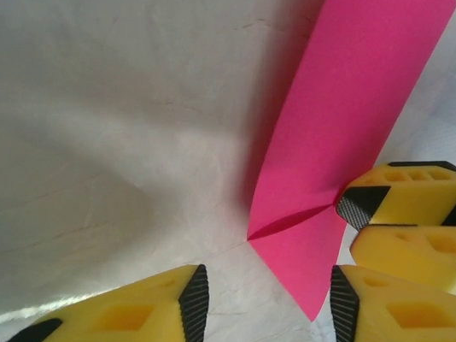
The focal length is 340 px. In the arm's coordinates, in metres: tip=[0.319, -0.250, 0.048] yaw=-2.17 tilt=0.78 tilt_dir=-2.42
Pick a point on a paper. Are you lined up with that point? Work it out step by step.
Paper: pixel (387, 10)
Going straight down, the gripper lands at: (203, 223)
Offset right in the picture ≈ 0.082 m
Offset up in the picture ≈ 0.054 m
Picture right, in the arm's axes = (cos(yaw), sin(yaw)) = (cos(-2.17), sin(-2.17)) = (-0.564, -0.826)
Picture up, in the arm's axes = (-sin(yaw), cos(yaw)) = (0.826, -0.564)
Move = offset right × picture right + offset up × picture up = 0.082 × (-0.564, -0.826) + 0.054 × (0.826, -0.564) = (-0.002, -0.098) m
Goal = tip + move = (0.319, -0.250) + (-0.002, -0.098) = (0.317, -0.348) m
Distance to move = √((-0.002)² + (-0.098)²) = 0.098 m
Lined up (within 0.02 m)? 0.098 ≥ 0.02, so no
